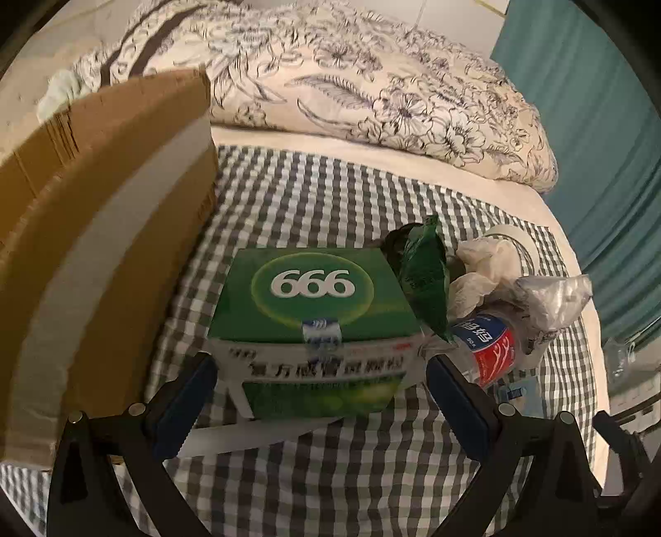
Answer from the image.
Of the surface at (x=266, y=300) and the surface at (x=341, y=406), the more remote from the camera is the surface at (x=341, y=406).
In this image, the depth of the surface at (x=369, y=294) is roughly 11 cm.
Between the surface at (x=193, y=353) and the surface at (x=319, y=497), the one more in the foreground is the surface at (x=319, y=497).
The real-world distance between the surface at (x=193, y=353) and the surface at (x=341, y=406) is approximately 11 cm.
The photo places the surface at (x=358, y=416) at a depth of 16 cm.
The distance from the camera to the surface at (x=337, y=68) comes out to 28 cm.
